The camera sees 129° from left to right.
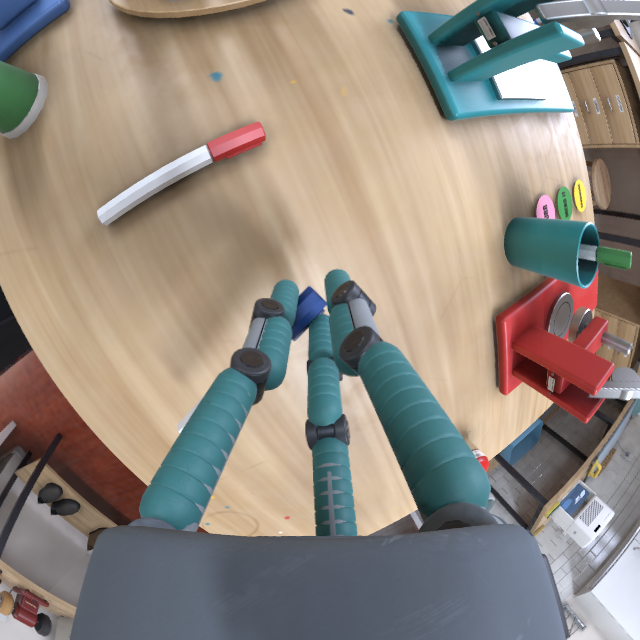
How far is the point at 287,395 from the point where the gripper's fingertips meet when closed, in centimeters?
12.5

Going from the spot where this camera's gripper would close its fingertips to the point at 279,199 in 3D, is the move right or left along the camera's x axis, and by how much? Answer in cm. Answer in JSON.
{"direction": "left", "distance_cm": 2.8}

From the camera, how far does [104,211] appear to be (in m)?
0.16

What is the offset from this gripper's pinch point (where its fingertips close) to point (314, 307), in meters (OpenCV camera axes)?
(0.000, 0.000, 0.004)

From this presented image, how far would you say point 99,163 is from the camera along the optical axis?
0.507ft

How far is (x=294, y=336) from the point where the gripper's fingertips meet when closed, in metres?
0.02

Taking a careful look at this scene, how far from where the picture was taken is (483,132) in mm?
225

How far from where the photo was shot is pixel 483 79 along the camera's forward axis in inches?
6.85

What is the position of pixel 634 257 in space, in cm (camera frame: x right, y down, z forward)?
(215.2, -42.8, 104.7)

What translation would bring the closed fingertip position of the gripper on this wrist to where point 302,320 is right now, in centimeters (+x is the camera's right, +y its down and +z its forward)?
(-0.8, 0.7, 0.5)

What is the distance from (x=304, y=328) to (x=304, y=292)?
0.02m

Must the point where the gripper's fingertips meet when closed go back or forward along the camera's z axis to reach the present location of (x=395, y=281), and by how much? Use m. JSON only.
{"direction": "forward", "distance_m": 0.085}

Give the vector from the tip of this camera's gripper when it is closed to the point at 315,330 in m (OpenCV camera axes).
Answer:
(0.000, 0.013, 0.000)

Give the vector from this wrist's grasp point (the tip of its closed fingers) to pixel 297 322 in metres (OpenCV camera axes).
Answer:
(-0.011, 0.009, 0.004)

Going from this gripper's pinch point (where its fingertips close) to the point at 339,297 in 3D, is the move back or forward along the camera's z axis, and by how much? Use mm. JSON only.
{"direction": "back", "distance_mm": 38}

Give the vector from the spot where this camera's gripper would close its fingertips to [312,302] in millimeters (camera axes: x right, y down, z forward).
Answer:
(-1, -3, 3)

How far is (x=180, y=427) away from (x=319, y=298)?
13.4 cm

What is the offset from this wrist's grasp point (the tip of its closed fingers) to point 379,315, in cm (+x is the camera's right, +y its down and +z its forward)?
(5.8, 0.3, 9.2)

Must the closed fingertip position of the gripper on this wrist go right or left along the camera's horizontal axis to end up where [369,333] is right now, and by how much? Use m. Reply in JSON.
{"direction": "right", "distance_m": 0.019}
